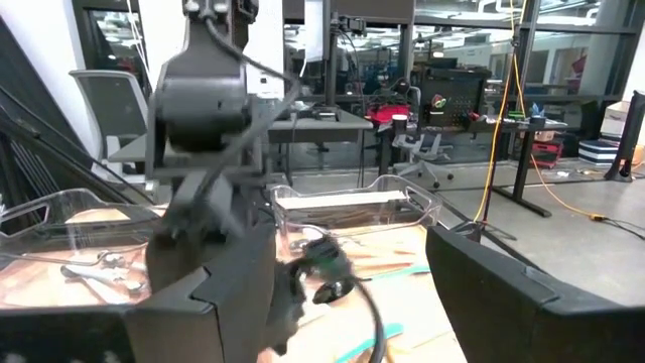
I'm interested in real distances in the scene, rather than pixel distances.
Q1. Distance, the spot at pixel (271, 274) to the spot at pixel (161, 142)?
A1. roughly 18.2 cm

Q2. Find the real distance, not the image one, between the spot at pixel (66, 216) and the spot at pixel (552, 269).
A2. roughly 247.1 cm

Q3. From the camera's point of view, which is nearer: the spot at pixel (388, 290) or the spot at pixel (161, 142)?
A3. the spot at pixel (161, 142)

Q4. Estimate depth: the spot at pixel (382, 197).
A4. roughly 76.0 cm

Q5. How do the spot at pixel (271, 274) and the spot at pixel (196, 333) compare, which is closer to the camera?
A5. the spot at pixel (196, 333)

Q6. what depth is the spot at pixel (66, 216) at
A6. roughly 54.7 cm

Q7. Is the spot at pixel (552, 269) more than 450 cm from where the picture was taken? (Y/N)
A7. N

